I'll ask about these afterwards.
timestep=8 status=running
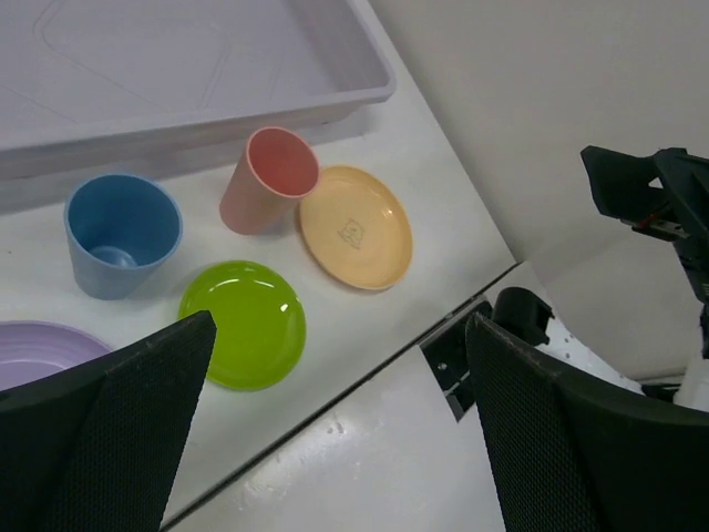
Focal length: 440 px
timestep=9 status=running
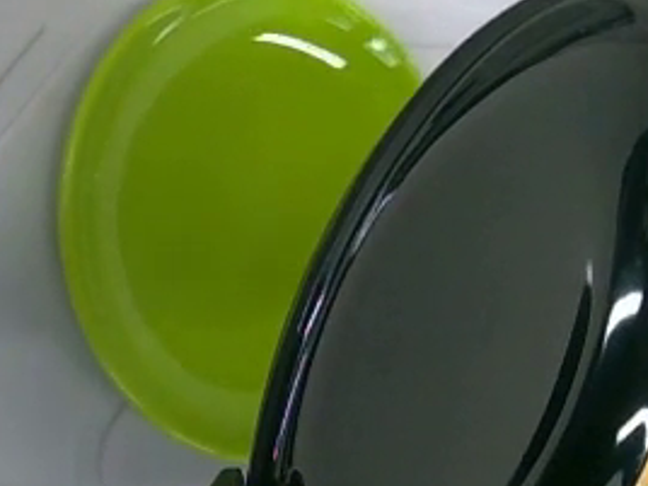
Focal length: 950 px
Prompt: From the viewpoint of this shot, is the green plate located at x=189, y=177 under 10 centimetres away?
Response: No.

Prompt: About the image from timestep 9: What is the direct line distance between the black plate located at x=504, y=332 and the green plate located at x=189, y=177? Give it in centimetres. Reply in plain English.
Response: From the black plate located at x=504, y=332 to the green plate located at x=189, y=177 it is 12.4 centimetres.

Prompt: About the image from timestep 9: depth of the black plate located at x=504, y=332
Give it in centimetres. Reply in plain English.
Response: The camera sees the black plate located at x=504, y=332 at a depth of 19.0 centimetres.

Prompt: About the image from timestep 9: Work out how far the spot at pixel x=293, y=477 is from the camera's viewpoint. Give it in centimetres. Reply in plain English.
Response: The spot at pixel x=293, y=477 has a depth from the camera of 13.2 centimetres.

